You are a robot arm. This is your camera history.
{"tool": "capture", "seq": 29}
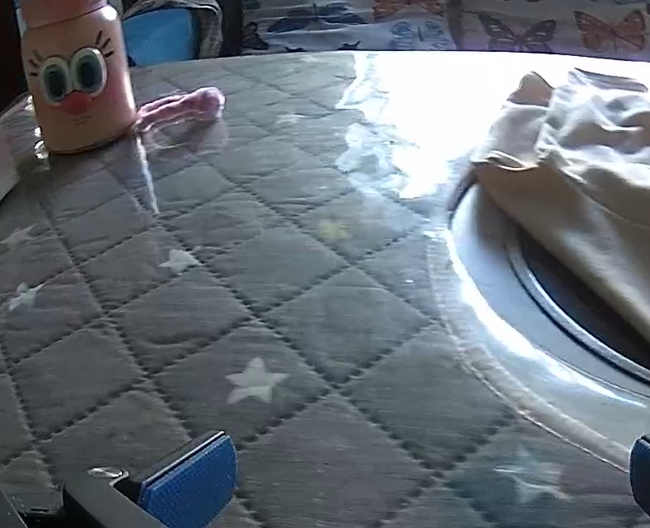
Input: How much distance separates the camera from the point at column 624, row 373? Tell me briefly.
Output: The camera is 0.213m from the point at column 624, row 373.
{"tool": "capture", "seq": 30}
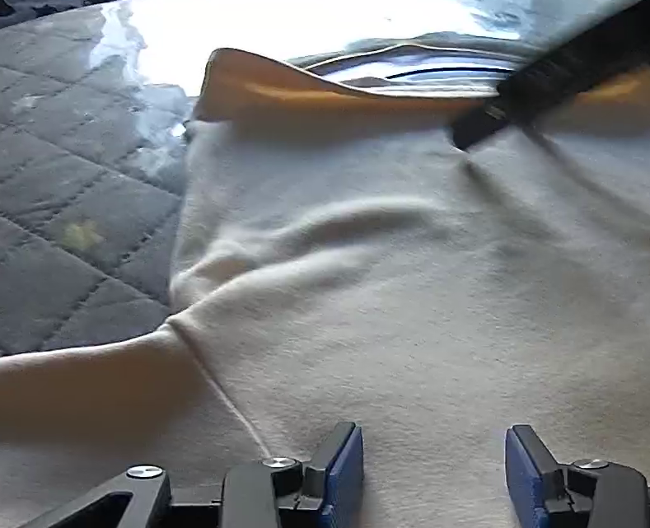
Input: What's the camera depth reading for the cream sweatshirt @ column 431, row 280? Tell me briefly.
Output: It's roughly 0.229m from the lens.
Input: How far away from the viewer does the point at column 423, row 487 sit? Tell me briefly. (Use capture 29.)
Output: About 0.183m from the camera.
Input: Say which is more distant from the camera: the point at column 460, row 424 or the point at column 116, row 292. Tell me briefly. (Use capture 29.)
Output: the point at column 116, row 292
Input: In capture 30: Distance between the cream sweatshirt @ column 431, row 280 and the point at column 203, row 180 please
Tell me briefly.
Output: The distance is about 0.120m.
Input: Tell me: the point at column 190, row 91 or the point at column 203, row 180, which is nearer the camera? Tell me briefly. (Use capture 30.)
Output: The point at column 203, row 180, it seems.
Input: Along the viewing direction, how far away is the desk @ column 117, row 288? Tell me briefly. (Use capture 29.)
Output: Estimated at 0.291m.
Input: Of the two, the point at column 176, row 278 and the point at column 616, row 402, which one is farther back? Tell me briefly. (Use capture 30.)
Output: The point at column 176, row 278 is the farther one.
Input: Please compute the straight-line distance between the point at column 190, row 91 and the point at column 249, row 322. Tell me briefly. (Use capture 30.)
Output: Estimated: 0.202m.
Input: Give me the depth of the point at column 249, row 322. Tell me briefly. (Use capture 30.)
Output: 0.204m, roughly.
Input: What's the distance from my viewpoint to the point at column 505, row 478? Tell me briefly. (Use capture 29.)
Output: It's roughly 0.181m from the lens.
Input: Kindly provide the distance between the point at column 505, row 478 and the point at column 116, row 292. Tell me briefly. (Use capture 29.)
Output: It comes to 0.199m.
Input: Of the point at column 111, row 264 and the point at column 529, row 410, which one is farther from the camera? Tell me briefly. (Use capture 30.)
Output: The point at column 111, row 264 is further away.
